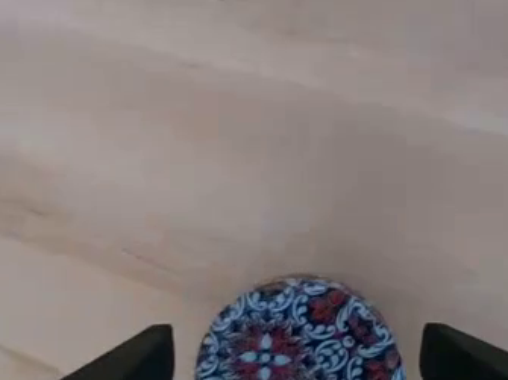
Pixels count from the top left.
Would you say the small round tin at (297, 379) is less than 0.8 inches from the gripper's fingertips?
no
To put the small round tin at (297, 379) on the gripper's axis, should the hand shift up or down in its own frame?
down
